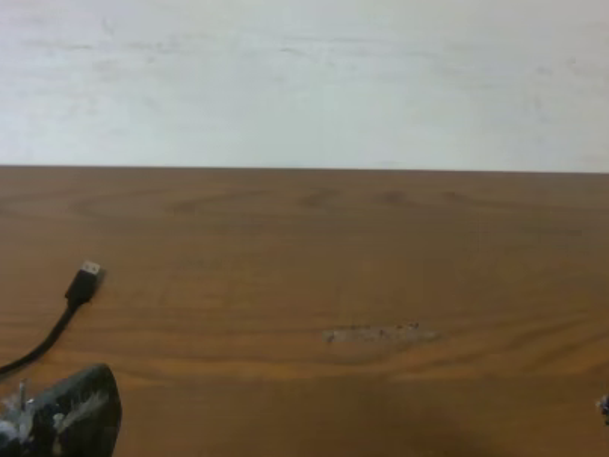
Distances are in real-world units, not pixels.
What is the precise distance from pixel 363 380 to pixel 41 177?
1.488 feet

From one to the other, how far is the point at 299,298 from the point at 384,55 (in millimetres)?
305

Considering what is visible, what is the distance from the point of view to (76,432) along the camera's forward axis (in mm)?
84

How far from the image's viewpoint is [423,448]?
270 millimetres

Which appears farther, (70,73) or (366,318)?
(70,73)

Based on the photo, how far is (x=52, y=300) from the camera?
39.3 centimetres

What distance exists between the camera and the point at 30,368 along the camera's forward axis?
1.092 feet

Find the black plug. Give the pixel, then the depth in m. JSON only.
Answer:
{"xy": [83, 282], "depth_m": 0.398}

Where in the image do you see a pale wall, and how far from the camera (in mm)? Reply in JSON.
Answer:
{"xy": [328, 56], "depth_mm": 542}

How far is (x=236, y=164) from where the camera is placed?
0.604 m

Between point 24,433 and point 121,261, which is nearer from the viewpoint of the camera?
point 24,433

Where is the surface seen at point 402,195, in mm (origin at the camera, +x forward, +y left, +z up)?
(544, -111, 36)

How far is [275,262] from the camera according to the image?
43.2cm

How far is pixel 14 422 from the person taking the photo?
0.076m

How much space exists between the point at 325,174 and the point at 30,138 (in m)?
0.341

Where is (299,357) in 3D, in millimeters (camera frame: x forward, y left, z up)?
(334, 2, -88)

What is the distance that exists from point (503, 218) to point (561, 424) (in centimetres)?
26.1

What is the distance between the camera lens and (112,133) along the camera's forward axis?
59.0 centimetres

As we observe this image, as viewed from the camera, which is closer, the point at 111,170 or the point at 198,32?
the point at 198,32
